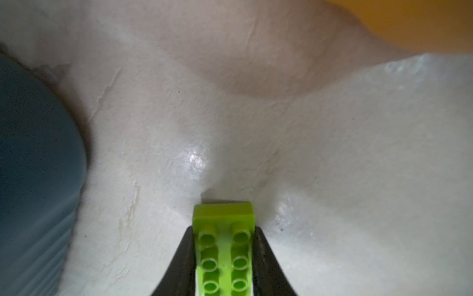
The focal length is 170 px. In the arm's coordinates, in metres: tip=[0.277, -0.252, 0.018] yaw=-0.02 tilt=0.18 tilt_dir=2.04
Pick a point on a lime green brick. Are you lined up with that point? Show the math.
Lime green brick: pixel (223, 246)
Spot straight below the gripper: (229, 237)
Offset right in the picture ≈ -0.002 m
Offset up in the picture ≈ 0.006 m (measured parallel to the ground, though from here the point appears below the landing spot)
Picture right, in the arm's axes = (cos(yaw), sin(yaw)) = (cos(-0.02), sin(-0.02)) = (1.000, -0.020)
Picture up, in the arm's axes = (-sin(yaw), cos(yaw)) = (0.020, 1.000)
Move = offset right * picture right + offset up * picture up = -0.002 * (1.000, -0.020) + 0.006 * (0.020, 1.000) = (-0.002, 0.006) m
New position = tip + move = (0.277, -0.252) + (-0.002, 0.006) = (0.275, -0.246) m
Distance to move = sqrt((-0.002)^2 + 0.006^2) = 0.006 m
Lined up (within 0.02 m)? 0.006 < 0.02, so yes
